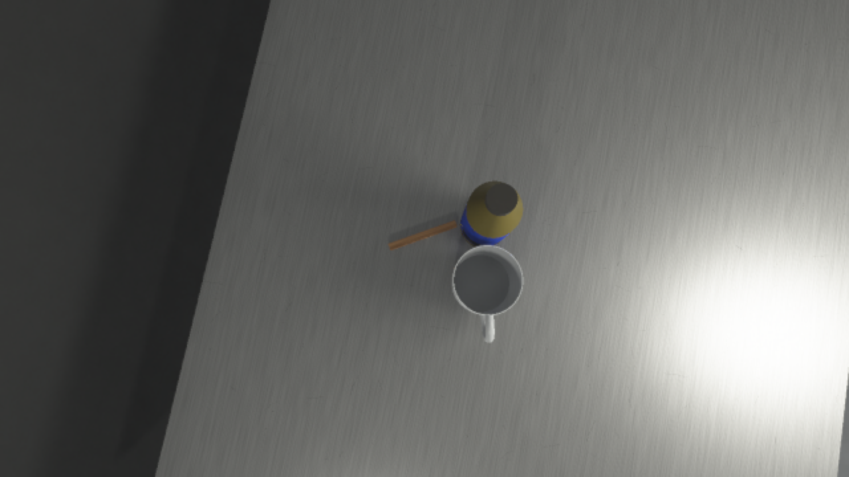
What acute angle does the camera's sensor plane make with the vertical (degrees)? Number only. 83
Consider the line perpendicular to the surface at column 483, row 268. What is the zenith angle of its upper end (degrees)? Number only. 0
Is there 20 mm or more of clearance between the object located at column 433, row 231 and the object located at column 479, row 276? yes
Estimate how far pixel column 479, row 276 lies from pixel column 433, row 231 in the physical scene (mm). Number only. 80
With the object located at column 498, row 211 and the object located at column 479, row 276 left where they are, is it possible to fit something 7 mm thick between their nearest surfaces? no
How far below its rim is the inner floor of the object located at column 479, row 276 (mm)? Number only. 81
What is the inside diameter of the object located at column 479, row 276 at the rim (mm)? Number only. 75
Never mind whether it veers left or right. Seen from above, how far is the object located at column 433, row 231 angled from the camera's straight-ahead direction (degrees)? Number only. 71
